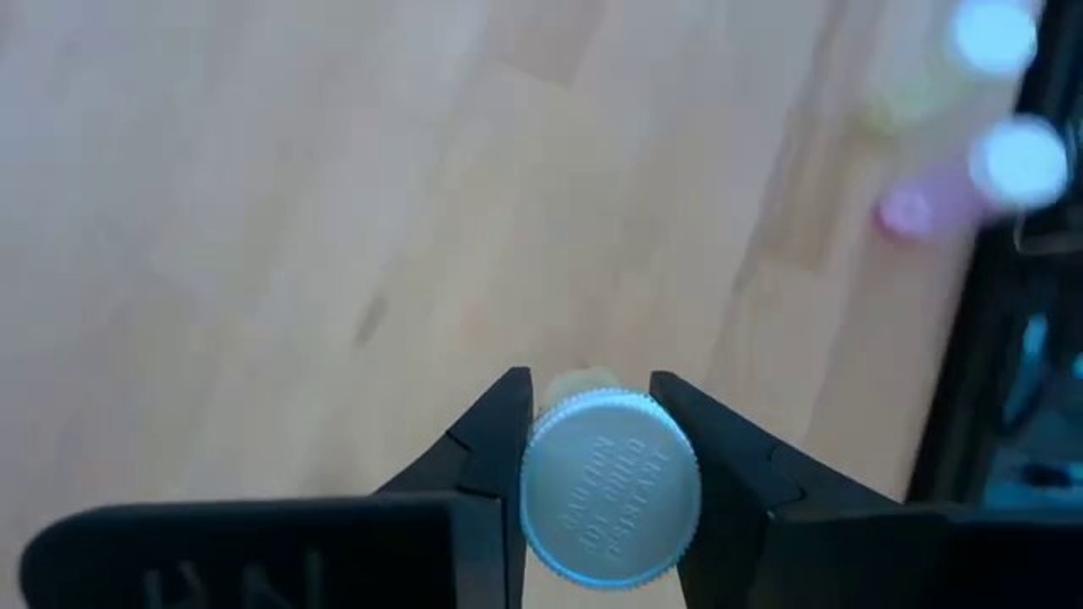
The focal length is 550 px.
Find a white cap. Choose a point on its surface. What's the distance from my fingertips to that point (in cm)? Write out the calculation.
Where the fingertips would meet: pixel (597, 405), depth ≈ 11.0 cm
White cap: pixel (1021, 175), depth ≈ 17.7 cm
Forward = object depth - fingertip depth = 17.7 - 11.0 = 6.7 cm
Right of the fingertips ≈ 14.5 cm
Down from the fingertips ≈ -6.3 cm
Distance = √(forward² + right² + down²) = √(6.7² + 14.5² + (-6.3)²) = 17.2 cm
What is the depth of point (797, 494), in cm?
6.1
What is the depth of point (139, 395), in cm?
22.1
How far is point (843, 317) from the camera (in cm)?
23.5
